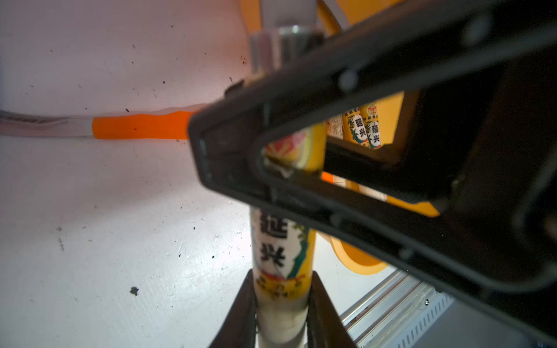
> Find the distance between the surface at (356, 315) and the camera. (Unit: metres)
0.273 m
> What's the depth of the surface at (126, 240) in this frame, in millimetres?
164 mm
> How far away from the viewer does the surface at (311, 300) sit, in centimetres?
7.5 cm
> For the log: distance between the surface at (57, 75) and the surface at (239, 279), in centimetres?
22.0 cm
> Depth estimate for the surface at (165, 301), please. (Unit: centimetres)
17.8 cm
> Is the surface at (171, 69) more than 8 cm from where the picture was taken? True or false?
true
